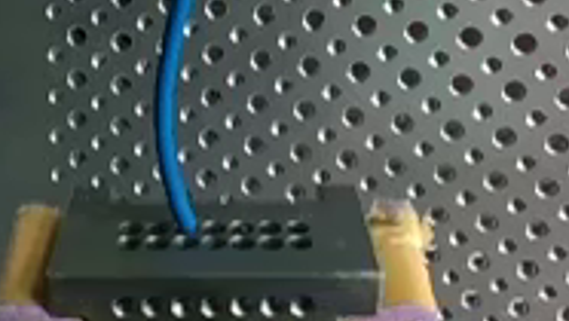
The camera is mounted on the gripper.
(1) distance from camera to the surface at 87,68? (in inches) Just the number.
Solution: 15.2
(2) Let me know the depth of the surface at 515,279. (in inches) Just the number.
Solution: 15.9
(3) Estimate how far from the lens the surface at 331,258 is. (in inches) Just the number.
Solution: 3.8
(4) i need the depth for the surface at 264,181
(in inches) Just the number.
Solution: 15.8
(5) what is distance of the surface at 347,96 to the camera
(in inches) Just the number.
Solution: 14.7
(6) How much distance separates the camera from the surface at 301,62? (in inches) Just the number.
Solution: 14.7
